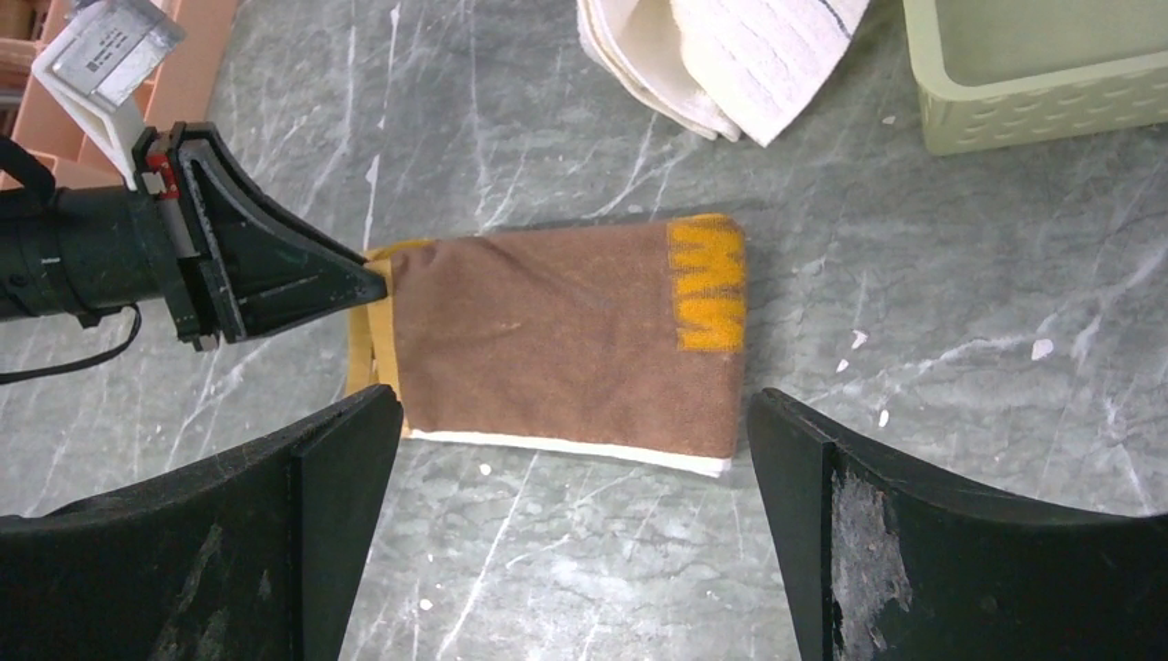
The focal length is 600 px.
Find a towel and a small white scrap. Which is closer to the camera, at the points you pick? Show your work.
Towel: pixel (548, 338), depth ≈ 33.9 cm
Small white scrap: pixel (1044, 347), depth ≈ 27.3 cm
Depths: 27.3 < 33.9
Answer: small white scrap
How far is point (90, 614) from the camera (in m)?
0.060
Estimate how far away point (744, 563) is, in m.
0.309
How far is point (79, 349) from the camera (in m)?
0.533
